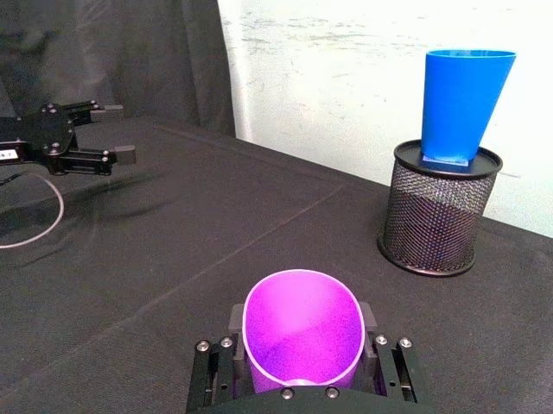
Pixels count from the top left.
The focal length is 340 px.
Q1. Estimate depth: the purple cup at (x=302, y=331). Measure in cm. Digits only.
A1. 17.2

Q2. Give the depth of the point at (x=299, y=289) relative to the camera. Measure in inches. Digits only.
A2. 6.5

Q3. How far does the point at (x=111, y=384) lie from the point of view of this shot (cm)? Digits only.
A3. 21.9

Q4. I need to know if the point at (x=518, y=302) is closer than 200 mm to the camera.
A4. No.

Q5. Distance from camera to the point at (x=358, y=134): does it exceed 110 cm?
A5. No.

